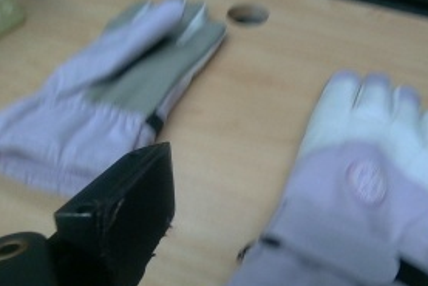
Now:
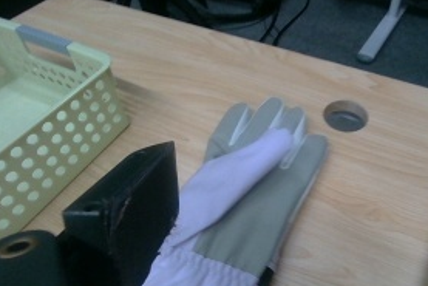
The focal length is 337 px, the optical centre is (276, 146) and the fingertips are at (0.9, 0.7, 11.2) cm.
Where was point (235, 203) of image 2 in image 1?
[125, 64]
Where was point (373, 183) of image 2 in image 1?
[267, 61]
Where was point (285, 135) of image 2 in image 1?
[176, 5]
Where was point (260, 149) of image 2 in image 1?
[151, 16]
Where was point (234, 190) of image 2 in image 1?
[122, 50]
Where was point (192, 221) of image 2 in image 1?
[80, 77]
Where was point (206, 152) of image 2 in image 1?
[103, 31]
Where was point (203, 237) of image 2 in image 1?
[91, 91]
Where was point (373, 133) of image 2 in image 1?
[272, 27]
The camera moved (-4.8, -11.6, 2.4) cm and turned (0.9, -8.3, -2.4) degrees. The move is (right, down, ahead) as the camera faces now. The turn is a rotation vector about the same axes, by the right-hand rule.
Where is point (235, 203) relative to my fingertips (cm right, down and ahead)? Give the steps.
In image 1: (125, 64)
Lens distortion: small
Without the rotation = (125, 64) rotated by (-0.9, 8.3, 2.4) degrees = (184, 69)
Shift in y = 69 − 203 = -134 px
Pixels from centre = 69 − 146 = -77 px
Depth = (focal length × move down − pixels from centre × move ahead) ÷ shift = (337 × (-11.6) − (-77) × 2.4) ÷ (-134) = (-3909.2 − (-184.8)) ÷ (-134) = -3724.4 ÷ (-134) = 27.8 cm
Right of the camera = (x − centre x) × depth ÷ focal length = (235 − 276) × 27.8 ÷ 337 = -3.4 cm
Down from the camera = (y − centre y) × depth ÷ focal length = (203 − 146) × 27.8 ÷ 337 = 4.7 cm
Offset = (right, down, depth) − fingertips = (-3.4, 4.7, 27.8) − (0.9, 0.7, 11.2) = (-4.3, 4.0, 16.6) cm
Between the fingers? no
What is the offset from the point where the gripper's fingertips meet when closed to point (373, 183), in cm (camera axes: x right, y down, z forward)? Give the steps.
In image 1: (267, 61)
Lens distortion: small
Without the rotation = (267, 61) rotated by (-0.9, 8.3, 2.4) degrees = (319, 67)
Shift in y = 67 − 183 = -116 px
Pixels from centre = 67 − 146 = -79 px
Depth = (focal length × move down − pixels from centre × move ahead) ÷ shift = (337 × (-11.6) − (-79) × 2.4) ÷ (-116) = (-3909.2 − (-189.6)) ÷ (-116) = -3719.6 ÷ (-116) = 32.1 cm
Right of the camera = (x − centre x) × depth ÷ focal length = (373 − 276) × 32.1 ÷ 337 = 9.2 cm
Down from the camera = (y − centre y) × depth ÷ focal length = (183 − 146) × 32.1 ÷ 337 = 3.5 cm
Offset = (right, down, depth) − fingertips = (9.2, 3.5, 32.1) − (0.9, 0.7, 11.2) = (8.3, 2.8, 20.9) cm
Between the fingers? no
